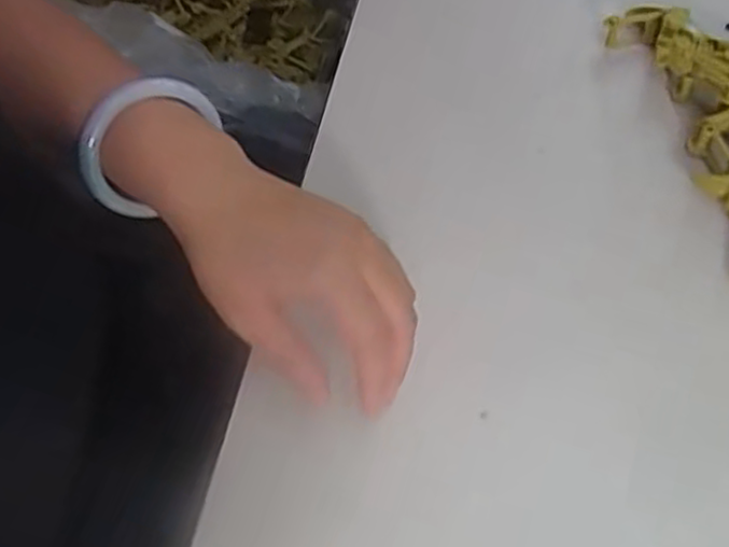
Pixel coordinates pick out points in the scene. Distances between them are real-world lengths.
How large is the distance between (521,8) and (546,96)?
0.07 meters

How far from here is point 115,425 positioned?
0.40m

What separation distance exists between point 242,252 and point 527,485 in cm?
17.0

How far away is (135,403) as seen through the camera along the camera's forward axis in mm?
402

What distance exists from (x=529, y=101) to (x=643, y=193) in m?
0.09

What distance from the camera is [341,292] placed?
0.993 ft

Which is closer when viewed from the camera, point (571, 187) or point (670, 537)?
point (670, 537)

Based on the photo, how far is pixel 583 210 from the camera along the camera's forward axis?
393mm

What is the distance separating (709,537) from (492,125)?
0.24 metres

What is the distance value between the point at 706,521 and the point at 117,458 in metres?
0.29

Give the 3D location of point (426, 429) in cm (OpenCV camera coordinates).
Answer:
(3.1, 7.2, 35.7)

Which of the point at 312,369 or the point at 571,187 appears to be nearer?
the point at 312,369

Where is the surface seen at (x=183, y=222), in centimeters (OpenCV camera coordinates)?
(-7.3, -2.2, 31.8)

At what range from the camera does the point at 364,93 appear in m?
0.43

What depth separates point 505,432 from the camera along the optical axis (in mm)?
357

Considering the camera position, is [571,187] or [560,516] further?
[571,187]

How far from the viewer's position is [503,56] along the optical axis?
0.44m

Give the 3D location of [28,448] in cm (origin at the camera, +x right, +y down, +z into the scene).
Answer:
(-15.9, 8.2, 39.4)

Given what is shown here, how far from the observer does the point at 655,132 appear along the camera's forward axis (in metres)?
0.40

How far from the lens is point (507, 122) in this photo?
0.42 metres

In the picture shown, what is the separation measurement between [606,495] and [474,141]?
204 millimetres
